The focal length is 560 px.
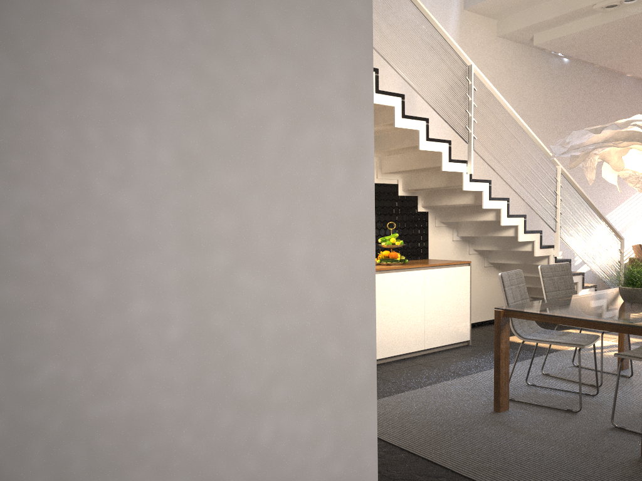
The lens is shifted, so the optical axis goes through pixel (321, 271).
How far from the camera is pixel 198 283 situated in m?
0.32

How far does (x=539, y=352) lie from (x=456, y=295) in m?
0.97

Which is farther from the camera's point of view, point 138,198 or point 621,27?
point 621,27

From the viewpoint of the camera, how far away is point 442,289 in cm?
554

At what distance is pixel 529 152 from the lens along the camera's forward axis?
18.7 ft

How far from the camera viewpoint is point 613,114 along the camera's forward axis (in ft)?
28.0

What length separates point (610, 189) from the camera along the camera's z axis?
8.60 meters

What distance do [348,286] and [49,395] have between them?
20 centimetres

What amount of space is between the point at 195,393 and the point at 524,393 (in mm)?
4215

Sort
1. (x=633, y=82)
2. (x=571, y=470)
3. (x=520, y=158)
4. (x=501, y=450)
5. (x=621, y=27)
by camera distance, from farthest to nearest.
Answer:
1. (x=633, y=82)
2. (x=621, y=27)
3. (x=520, y=158)
4. (x=501, y=450)
5. (x=571, y=470)

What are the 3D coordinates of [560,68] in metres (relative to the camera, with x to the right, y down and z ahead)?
(3.28, -2.78, 7.61)

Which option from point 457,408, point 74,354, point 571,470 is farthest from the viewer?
point 457,408

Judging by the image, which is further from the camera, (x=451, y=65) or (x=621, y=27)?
(x=621, y=27)

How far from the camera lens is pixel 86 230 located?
28 cm

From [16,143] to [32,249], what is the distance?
0.05m

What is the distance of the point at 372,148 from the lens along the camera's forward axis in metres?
0.39

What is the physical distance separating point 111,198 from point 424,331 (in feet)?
17.3

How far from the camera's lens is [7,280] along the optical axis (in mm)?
265

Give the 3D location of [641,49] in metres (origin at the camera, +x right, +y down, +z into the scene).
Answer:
(4.03, -2.79, 6.97)

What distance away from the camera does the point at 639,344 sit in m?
5.71

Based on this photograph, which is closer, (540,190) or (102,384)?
(102,384)

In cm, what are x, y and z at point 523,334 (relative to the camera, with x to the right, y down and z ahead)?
(145, 45, 399)

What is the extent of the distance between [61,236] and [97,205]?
2 centimetres
